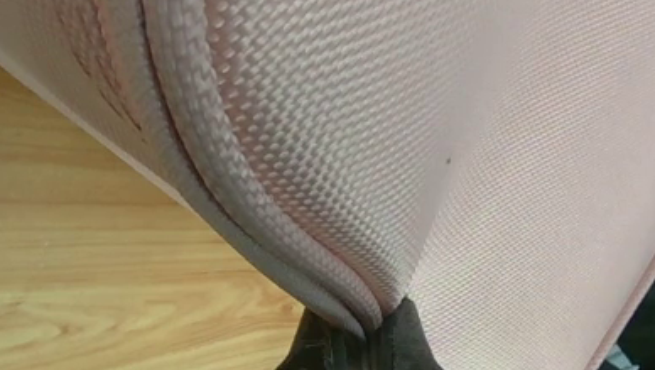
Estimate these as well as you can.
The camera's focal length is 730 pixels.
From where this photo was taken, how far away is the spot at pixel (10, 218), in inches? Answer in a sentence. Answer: The distance from the camera to the spot at pixel (10, 218) is 6.9 inches.
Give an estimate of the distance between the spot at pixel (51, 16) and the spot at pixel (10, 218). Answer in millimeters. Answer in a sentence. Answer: The spot at pixel (10, 218) lies at a distance from the spot at pixel (51, 16) of about 101 millimeters.
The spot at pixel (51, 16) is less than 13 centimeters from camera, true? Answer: yep
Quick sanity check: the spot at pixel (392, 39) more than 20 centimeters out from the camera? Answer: nope
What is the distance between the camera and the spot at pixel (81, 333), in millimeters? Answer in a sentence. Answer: The camera is separated from the spot at pixel (81, 333) by 202 millimeters.
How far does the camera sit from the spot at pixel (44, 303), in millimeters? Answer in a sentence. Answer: The depth of the spot at pixel (44, 303) is 190 millimeters.
